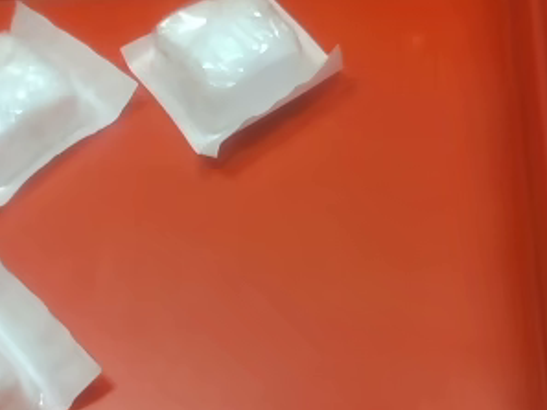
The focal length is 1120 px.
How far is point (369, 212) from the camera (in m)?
0.44
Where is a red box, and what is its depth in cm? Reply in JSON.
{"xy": [363, 326], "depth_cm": 41.1}
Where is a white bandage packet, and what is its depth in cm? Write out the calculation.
Location: (227, 59)
Endpoints: (162, 106), (291, 17)
Apparent span = sqrt((291 - 162)^2 + (106 - 17)^2) = 157 px
Physical span: about 6.5 cm
Depth = focal length * physical span / apparent span = 1120 * 6.5 / 157 = 46.4 cm
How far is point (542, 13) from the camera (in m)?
0.40
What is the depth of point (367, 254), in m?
0.43
